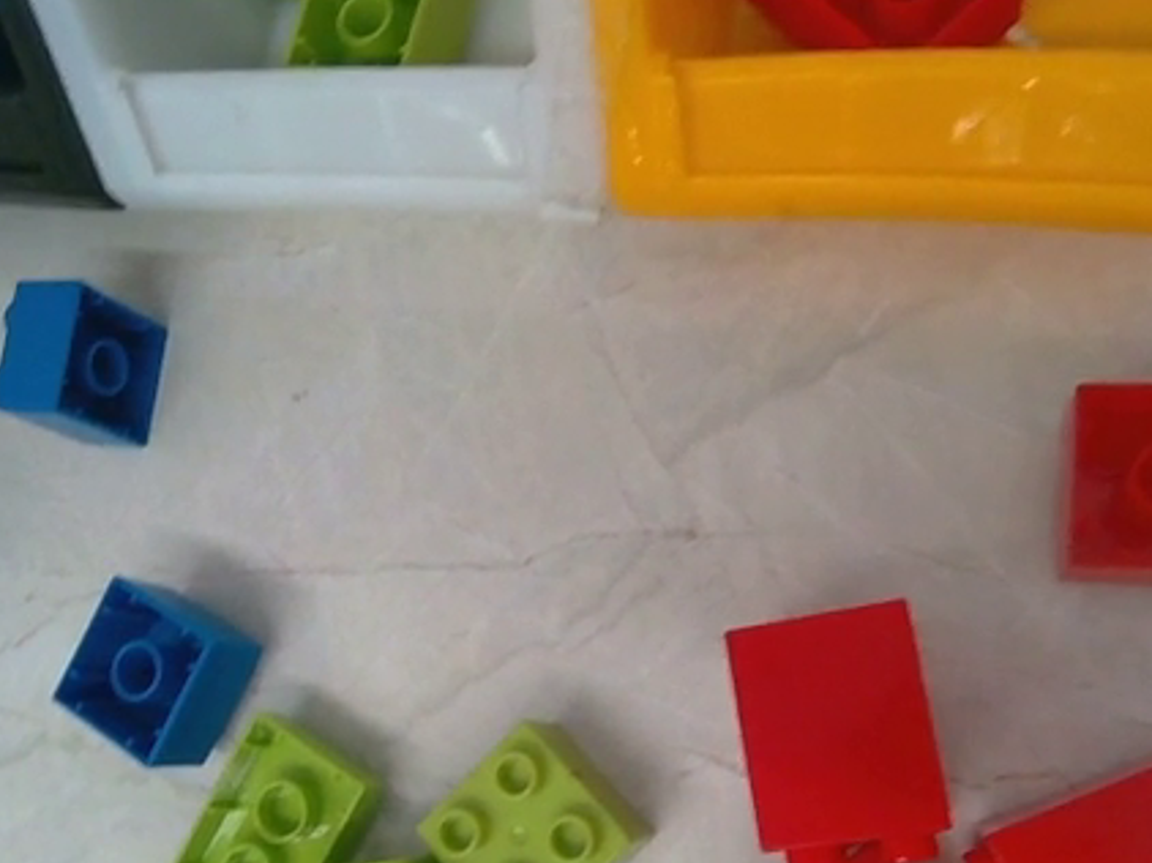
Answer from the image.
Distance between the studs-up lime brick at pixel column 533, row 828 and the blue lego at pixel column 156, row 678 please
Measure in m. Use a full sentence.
The blue lego at pixel column 156, row 678 lies at a distance from the studs-up lime brick at pixel column 533, row 828 of about 0.091 meters.
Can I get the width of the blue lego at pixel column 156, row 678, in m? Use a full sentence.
A gripper closing on the blue lego at pixel column 156, row 678 needs an opening of about 0.037 meters.
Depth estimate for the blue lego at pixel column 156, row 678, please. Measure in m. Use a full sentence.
Judging by eye, the blue lego at pixel column 156, row 678 is 0.233 meters from the camera.
